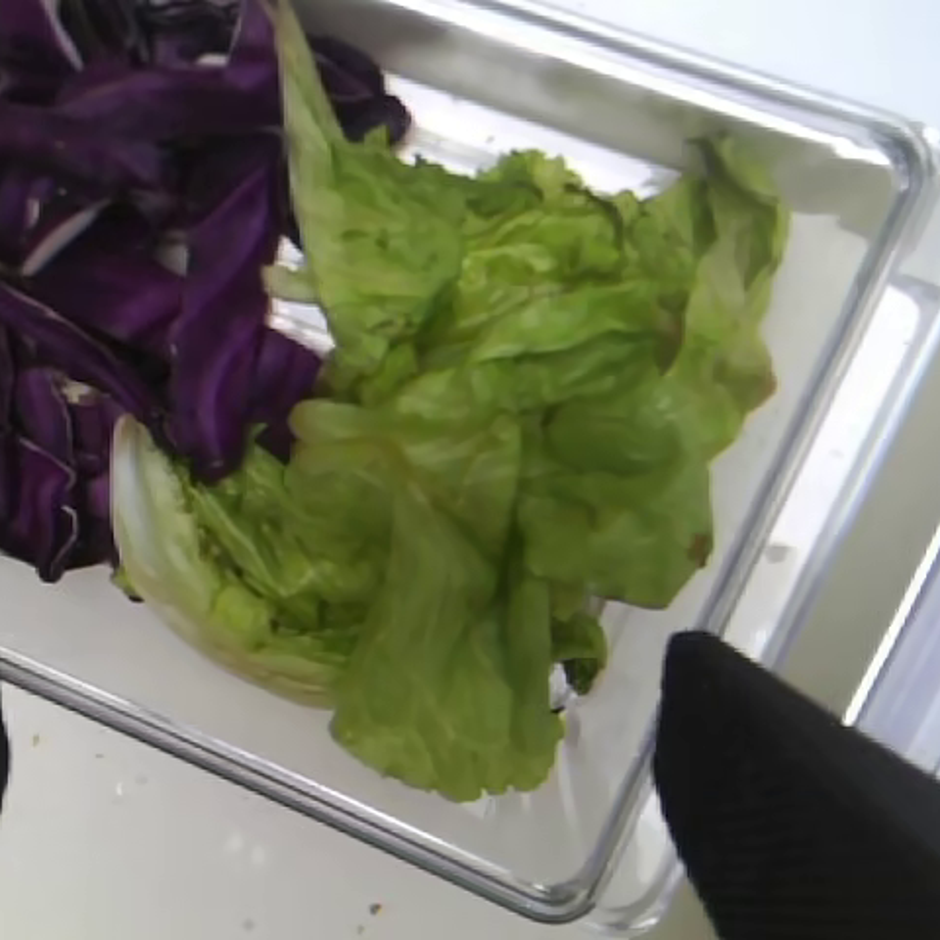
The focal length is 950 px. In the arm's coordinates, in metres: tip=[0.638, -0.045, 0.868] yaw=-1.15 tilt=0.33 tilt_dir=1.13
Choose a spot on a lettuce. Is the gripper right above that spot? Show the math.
Lettuce: pixel (523, 490)
Going straight down, the gripper lands at: (398, 582)
Error right in the image ≈ 0.022 m
Error up in the image ≈ 0.019 m
Image right, in the arm's axes = (cos(yaw), sin(yaw)) = (cos(-1.15), sin(-1.15)) = (0.408, -0.913)
Image up, in the arm's axes = (-sin(yaw), cos(yaw)) = (0.913, 0.408)
Move = error right × image right + error up × image up = 0.022 × (0.408, -0.913) + 0.019 × (0.913, 0.408) = (0.026, -0.012) m
New position = tip + move = (0.638, -0.045) + (0.026, -0.012) = (0.664, -0.057) m
Distance to move = √(0.026² + (-0.012)²) = 0.029 m
Lined up (within 0.02 m)? 0.029 ≥ 0.02, so no
